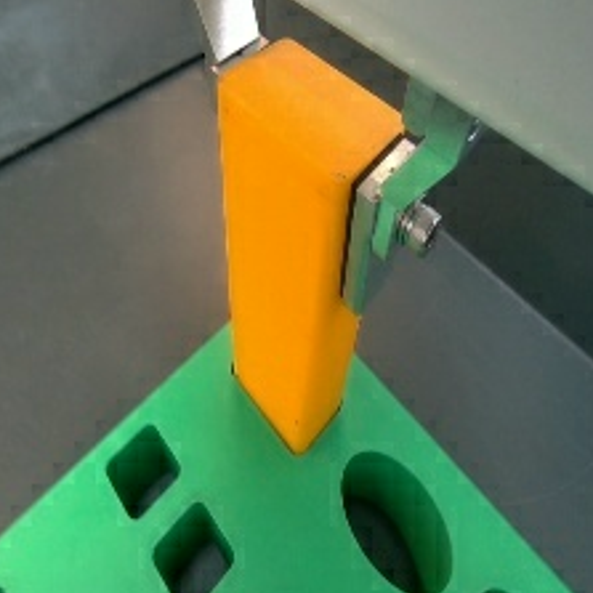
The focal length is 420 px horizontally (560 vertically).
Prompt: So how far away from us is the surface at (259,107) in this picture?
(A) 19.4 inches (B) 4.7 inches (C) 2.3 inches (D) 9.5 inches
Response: (B) 4.7 inches

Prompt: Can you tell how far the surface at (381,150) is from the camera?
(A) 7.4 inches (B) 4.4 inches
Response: (B) 4.4 inches

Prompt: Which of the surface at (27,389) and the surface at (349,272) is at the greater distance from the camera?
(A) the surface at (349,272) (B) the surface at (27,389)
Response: (B) the surface at (27,389)

